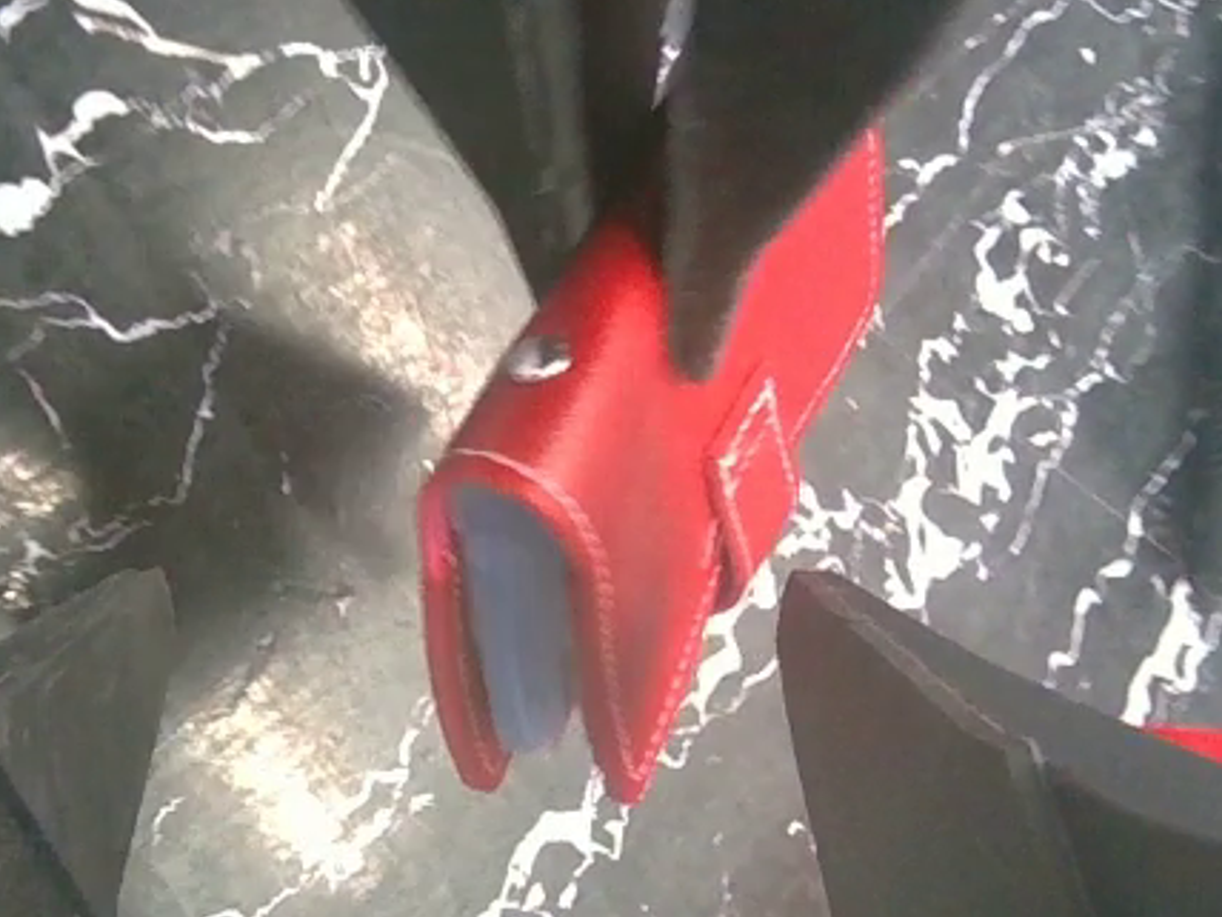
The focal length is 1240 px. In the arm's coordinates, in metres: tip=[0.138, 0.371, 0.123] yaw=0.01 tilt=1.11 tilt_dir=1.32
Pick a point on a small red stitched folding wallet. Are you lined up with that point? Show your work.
Small red stitched folding wallet: at (606, 498)
Where the gripper would land if it went straight down: (471, 596)
Offset right in the image: about 0.001 m
Offset up in the image: about 0.009 m
Image right, in the arm's axes = (cos(yaw), sin(yaw)) = (cos(0.01), sin(0.01)) = (1.000, 0.010)
Image up, in the arm's axes = (-sin(yaw), cos(yaw)) = (-0.010, 1.000)
Move = offset right * image right + offset up * image up = 0.001 * (1.000, 0.010) + 0.009 * (-0.010, 1.000) = (0.001, 0.009) m
Target = tip + move = (0.138, 0.371) + (0.001, 0.009) = (0.139, 0.380) m
Distance to move = sqrt(0.001^2 + 0.009^2) = 0.009 m
Lined up (within 0.02 m)? 0.009 < 0.02, so yes
